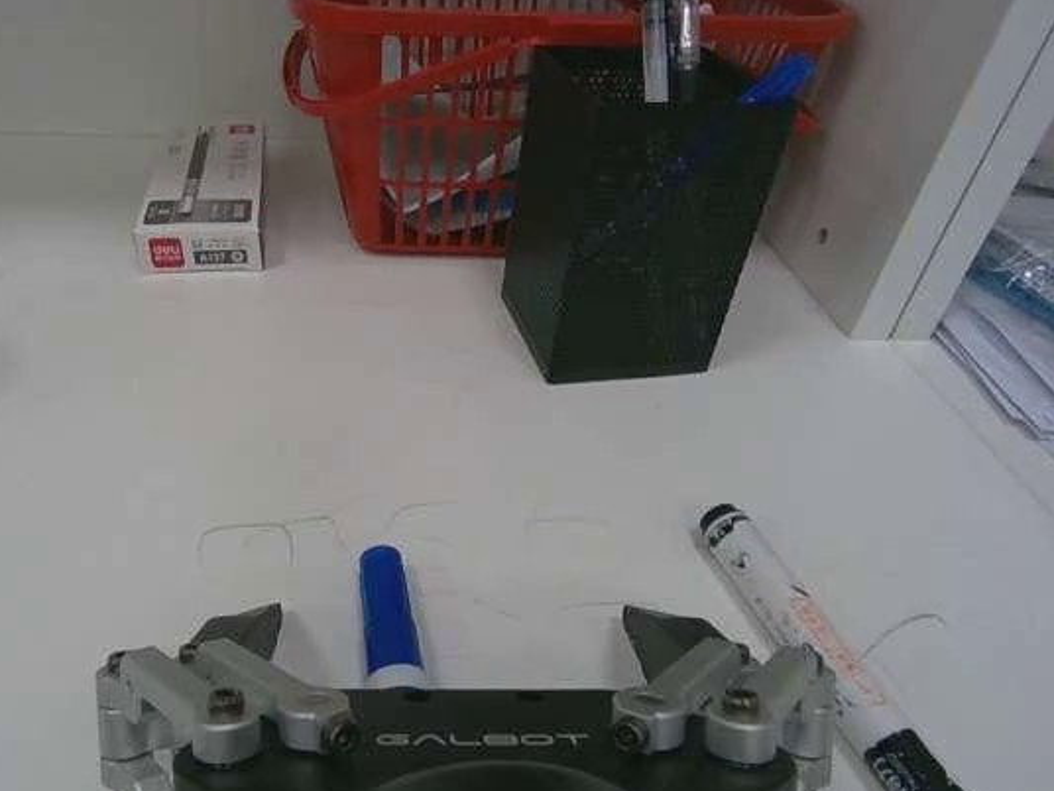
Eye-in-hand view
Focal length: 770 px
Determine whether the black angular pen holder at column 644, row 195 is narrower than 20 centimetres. yes
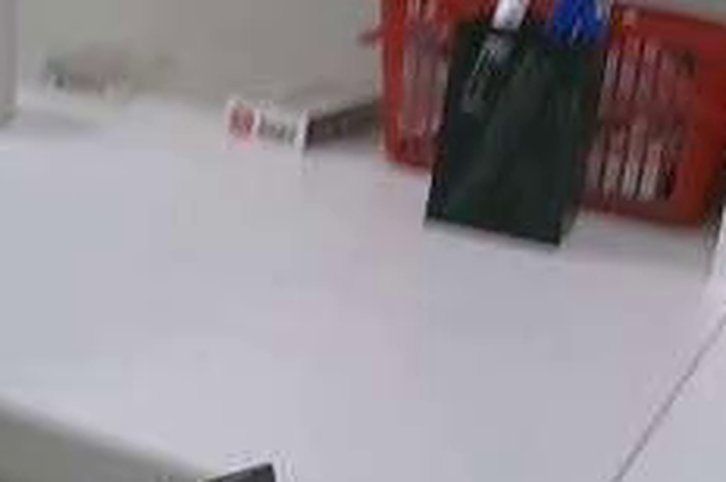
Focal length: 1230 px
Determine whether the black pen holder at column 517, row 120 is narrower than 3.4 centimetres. no
